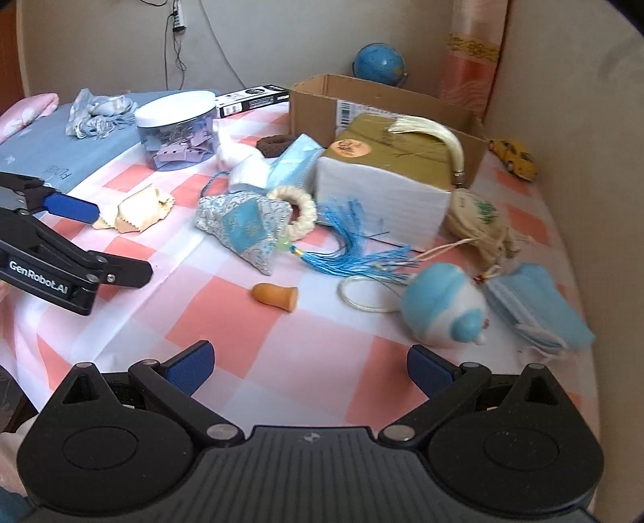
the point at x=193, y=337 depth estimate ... 163 millimeters
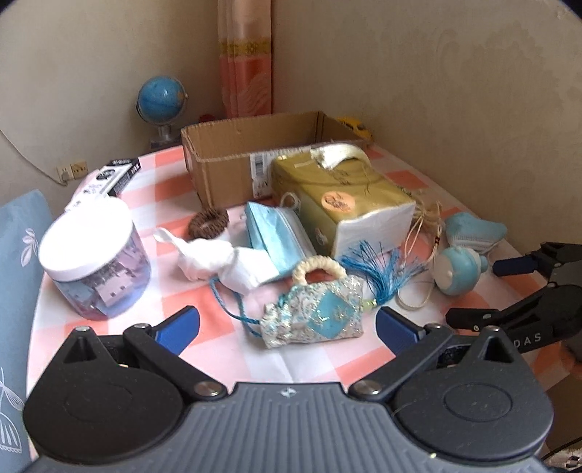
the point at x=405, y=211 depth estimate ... 237 millimeters
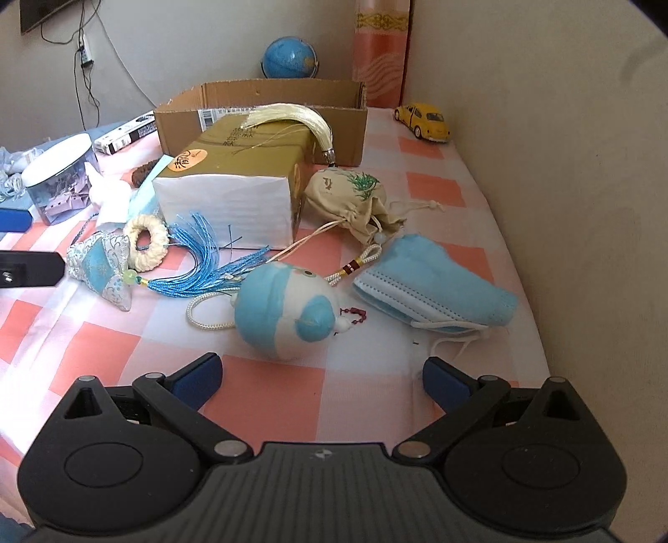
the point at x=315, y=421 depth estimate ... 134 millimeters
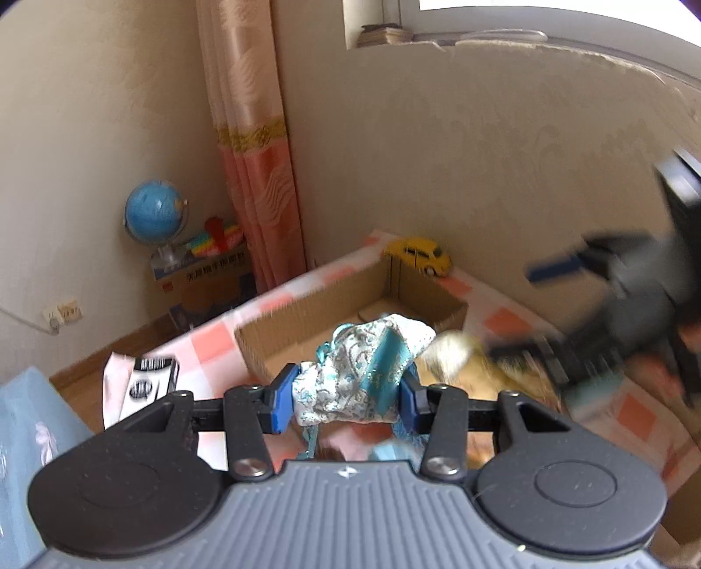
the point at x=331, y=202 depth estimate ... 774 millimeters
